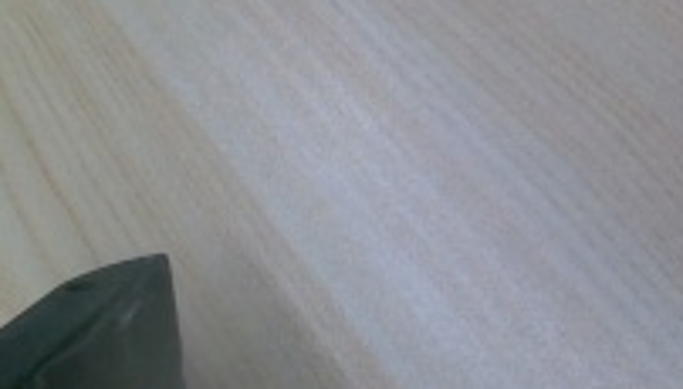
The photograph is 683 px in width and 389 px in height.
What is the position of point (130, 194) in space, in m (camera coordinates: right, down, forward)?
(-0.032, 0.000, 0.120)

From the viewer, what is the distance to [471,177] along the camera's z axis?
11.2cm

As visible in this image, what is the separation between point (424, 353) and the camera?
9.9 cm

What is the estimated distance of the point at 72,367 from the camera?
7.0cm

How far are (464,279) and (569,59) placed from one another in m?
0.044

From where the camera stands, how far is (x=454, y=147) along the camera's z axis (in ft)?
0.377

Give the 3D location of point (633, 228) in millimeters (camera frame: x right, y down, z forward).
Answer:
(43, 5, 103)

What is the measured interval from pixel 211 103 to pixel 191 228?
0.076ft

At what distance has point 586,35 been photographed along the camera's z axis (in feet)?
0.400

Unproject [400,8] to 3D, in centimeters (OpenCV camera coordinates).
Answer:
(1.1, -3.3, 13.1)

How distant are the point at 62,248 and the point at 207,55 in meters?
0.040

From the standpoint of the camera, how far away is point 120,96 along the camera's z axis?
13.0 centimetres

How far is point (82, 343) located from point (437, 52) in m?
0.077

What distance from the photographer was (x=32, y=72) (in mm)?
136

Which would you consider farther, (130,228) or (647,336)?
(130,228)

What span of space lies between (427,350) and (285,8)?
0.223 ft

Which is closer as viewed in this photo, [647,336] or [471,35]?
[647,336]

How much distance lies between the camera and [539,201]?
0.108 m

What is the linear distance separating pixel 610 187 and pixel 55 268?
83 millimetres

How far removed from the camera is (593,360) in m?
0.094
